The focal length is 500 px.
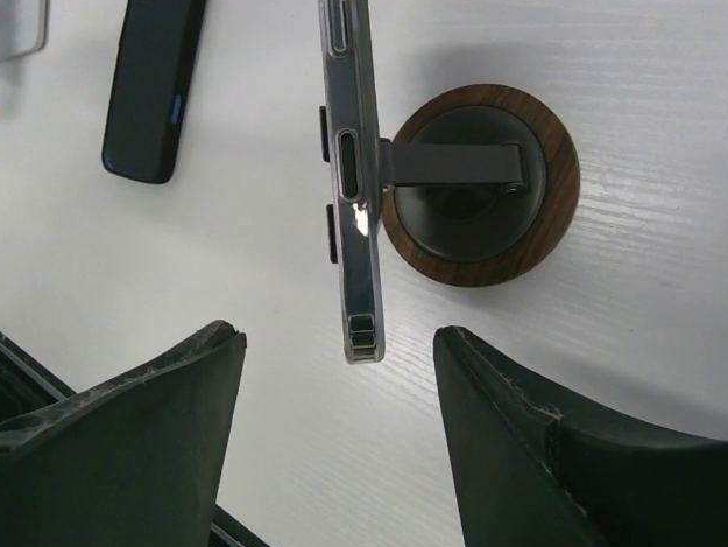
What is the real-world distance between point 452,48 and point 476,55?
1.4 cm

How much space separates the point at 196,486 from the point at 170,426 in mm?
24

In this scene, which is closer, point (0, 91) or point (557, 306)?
point (557, 306)

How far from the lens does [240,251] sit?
31.4cm

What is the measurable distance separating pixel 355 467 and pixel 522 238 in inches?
5.84

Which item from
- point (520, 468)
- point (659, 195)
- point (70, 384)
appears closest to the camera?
point (520, 468)

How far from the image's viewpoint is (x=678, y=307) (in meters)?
0.198

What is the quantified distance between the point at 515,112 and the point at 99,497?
21.5 centimetres

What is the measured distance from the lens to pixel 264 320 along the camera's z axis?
30.3 cm

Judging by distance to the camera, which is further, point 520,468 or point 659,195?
point 659,195

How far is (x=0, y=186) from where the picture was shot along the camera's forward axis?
47.7 cm

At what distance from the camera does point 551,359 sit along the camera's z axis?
221 millimetres

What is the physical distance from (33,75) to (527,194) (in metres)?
0.465

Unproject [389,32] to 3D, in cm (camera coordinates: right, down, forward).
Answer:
(1.3, -12.6, 26.2)

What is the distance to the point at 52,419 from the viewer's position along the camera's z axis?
72mm

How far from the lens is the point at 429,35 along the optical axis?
0.251m

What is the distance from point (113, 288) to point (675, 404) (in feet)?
1.199

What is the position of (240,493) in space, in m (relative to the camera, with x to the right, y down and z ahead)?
(-0.077, 0.138, 0.311)

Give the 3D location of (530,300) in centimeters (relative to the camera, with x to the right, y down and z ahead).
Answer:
(7.4, 1.2, 22.6)

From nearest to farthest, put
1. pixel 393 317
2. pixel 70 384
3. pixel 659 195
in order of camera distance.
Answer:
pixel 659 195 → pixel 393 317 → pixel 70 384

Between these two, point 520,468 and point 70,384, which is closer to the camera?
point 520,468

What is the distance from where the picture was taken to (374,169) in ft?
0.441

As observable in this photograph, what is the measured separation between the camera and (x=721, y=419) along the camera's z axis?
191mm
